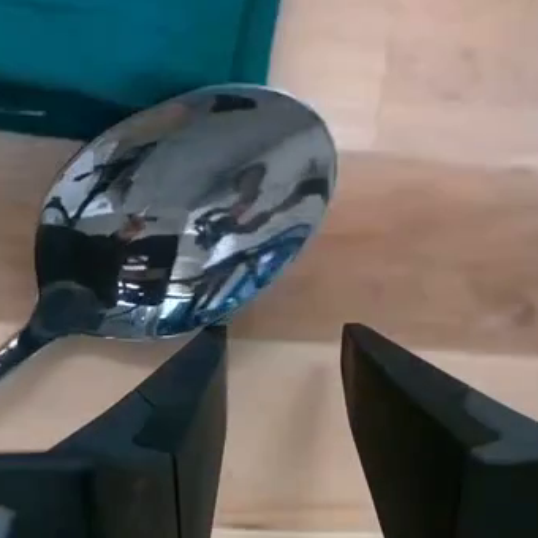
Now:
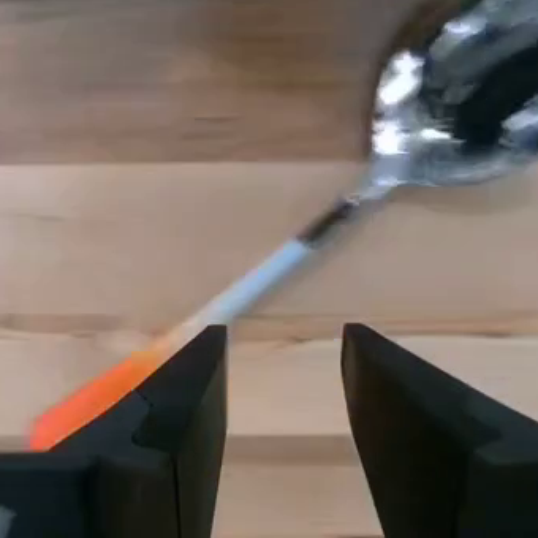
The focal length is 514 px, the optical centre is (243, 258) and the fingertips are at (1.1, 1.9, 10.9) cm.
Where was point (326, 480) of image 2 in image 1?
out of view
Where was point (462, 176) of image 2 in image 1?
[138, 332]
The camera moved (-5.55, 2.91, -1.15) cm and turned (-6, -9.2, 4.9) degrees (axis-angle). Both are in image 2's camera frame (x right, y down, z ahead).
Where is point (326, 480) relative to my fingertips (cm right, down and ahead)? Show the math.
Same point in image 1: out of view, so can't triangulate
Depth by eye ≈ 16.9 cm
Right of the camera = (x − centre x) × depth ÷ focal length = (326 − 243) × 16.9 ÷ 514 = 2.7 cm
Down from the camera = (y − centre y) × depth ÷ focal length = (480 − 258) × 16.9 ÷ 514 = 7.3 cm
From the fingertips = (right, down, depth) − fingertips = (2.7, 7.3, 16.9) − (1.1, 1.9, 10.9) = (1.6, 5.4, 6.0) cm
Is that point where the fingertips would close? no
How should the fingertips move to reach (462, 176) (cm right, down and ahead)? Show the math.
Same point in image 1: (138, 332)
Lens distortion: small
With the camera's turn undone = (138, 332) rotated by (6, 9.2, -4.9) degrees = (227, 282)
Disparity in x = 227 − 462 = -235 px
Pixels from centre = 227 − 243 = -16 px
Depth = (focal length × move right − pixels from centre × move ahead) ÷ disparity = (514 × (-5.55) − (-16) × (-1.15)) ÷ (-235) = (-2852.7 − 18.4) ÷ (-235) = -2871.1 ÷ (-235) = 12.2 cm
Right of the camera = (x − centre x) × depth ÷ focal length = (462 − 243) × 12.2 ÷ 514 = 5.2 cm
Down from the camera = (y − centre y) × depth ÷ focal length = (176 − 258) × 12.2 ÷ 514 = -1.9 cm
From the fingertips = (right, down, depth) − fingertips = (5.2, -1.9, 12.2) − (1.1, 1.9, 10.9) = (4.1, -3.8, 1.3) cm
Is that point where the fingertips would close? no
